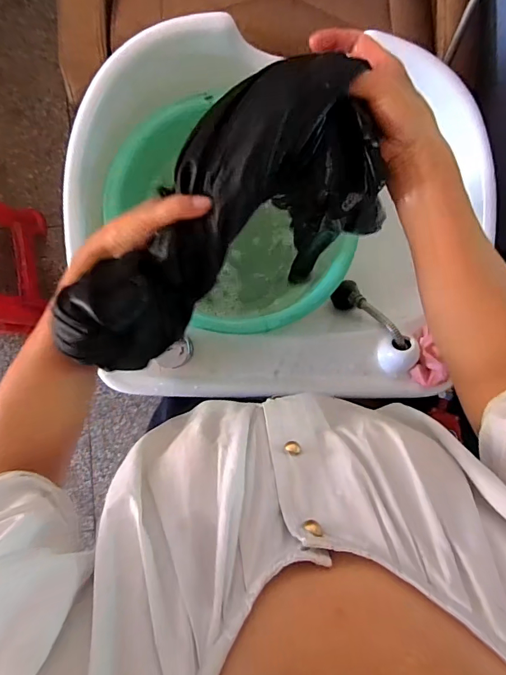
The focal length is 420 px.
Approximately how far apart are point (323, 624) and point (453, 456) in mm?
152

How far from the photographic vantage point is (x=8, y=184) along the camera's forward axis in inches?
48.19

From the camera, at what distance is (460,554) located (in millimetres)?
219

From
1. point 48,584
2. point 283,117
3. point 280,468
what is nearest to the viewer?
point 48,584

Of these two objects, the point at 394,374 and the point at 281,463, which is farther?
the point at 394,374

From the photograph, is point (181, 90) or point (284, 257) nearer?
point (181, 90)

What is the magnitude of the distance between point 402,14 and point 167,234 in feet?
2.157

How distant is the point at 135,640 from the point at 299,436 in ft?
0.520

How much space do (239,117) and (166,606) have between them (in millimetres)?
325

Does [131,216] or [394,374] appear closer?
[131,216]

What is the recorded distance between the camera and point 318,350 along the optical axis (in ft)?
2.122

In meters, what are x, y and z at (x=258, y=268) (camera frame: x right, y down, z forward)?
(0.009, -0.115, 0.703)

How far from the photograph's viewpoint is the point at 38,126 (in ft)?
4.067

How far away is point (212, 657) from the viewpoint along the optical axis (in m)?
0.183

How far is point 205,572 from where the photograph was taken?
0.215 meters

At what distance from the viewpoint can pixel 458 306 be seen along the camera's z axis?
1.157 feet

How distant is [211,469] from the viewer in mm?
277

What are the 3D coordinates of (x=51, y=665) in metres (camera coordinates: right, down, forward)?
(-0.083, 0.136, 0.174)

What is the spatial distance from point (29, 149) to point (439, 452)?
4.490ft

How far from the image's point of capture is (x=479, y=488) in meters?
0.257

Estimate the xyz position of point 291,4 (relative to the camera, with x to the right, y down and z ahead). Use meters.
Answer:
(0.064, -0.546, 0.689)

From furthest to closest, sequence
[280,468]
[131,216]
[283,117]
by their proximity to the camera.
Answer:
[131,216], [283,117], [280,468]

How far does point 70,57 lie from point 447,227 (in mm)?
620
